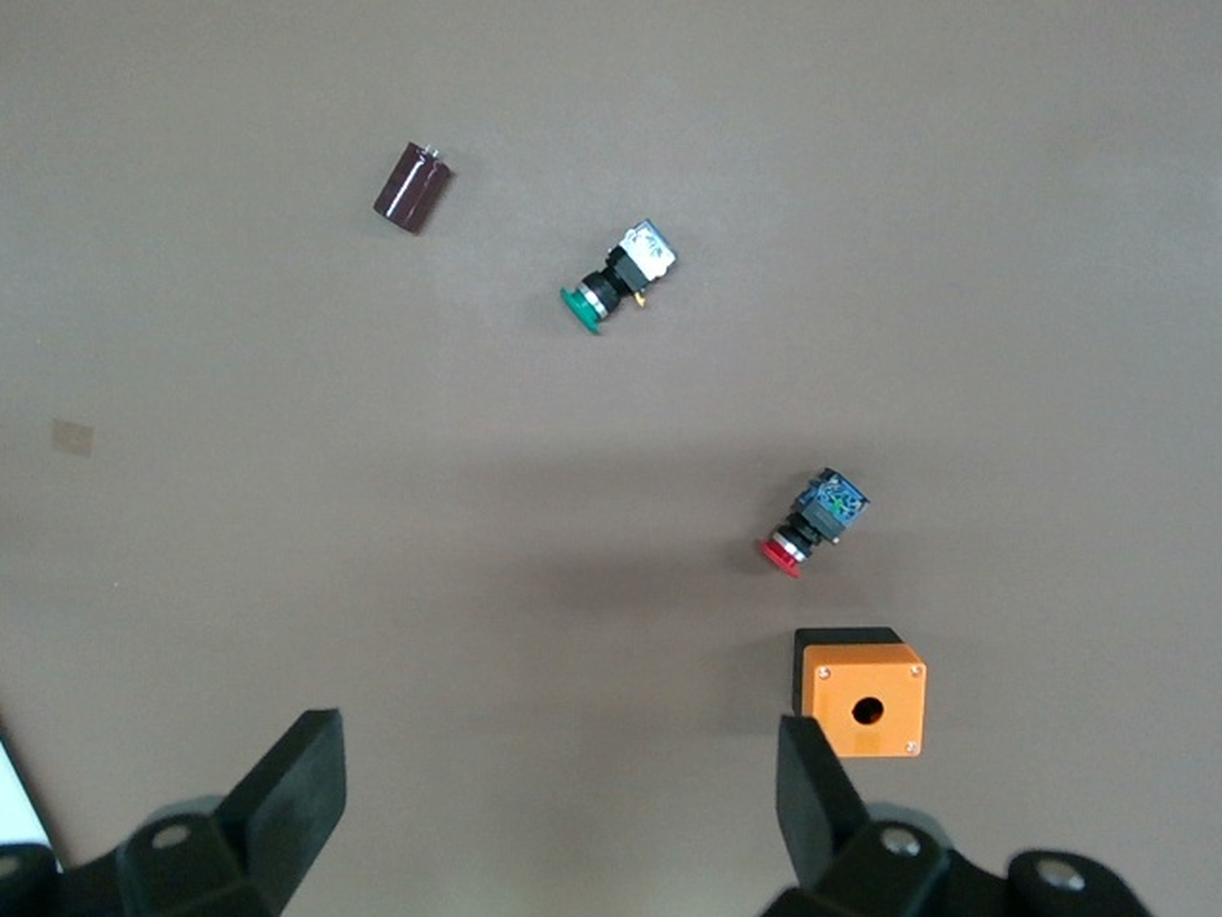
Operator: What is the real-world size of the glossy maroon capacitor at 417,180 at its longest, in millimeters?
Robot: It's about 54 millimeters long.
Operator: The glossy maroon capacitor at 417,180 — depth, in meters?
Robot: I'd estimate 0.486 meters.
